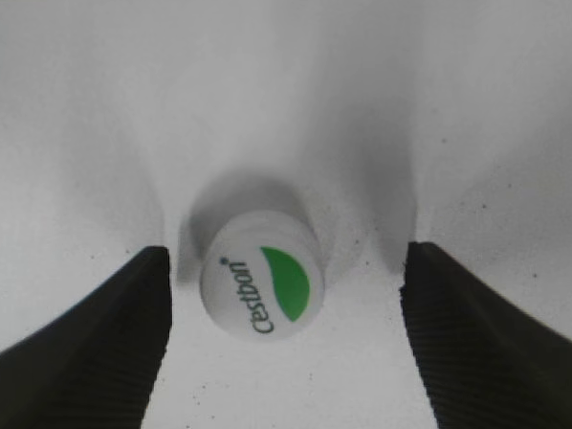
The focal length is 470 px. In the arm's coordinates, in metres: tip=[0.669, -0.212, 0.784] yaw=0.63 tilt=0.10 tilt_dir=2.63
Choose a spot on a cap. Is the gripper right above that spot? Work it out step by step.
Cap: at (262, 284)
Where the gripper would land: (289, 280)
Gap right in the picture: about -0.006 m
Gap up in the picture: about 0.006 m
Picture right, in the arm's axes = (cos(yaw), sin(yaw)) = (cos(0.63), sin(0.63)) = (0.808, 0.589)
Picture up, in the arm's axes = (-sin(yaw), cos(yaw)) = (-0.589, 0.808)
Move = gap right * picture right + gap up * picture up = -0.006 * (0.808, 0.589) + 0.006 * (-0.589, 0.808) = (-0.008, 0.001) m
Goal = tip + move = (0.669, -0.212) + (-0.008, 0.001) = (0.661, -0.211) m
Length of the move = sqrt((-0.008)^2 + 0.001^2) = 0.008 m
Lined up (within 0.02 m)? 0.008 < 0.02, so yes
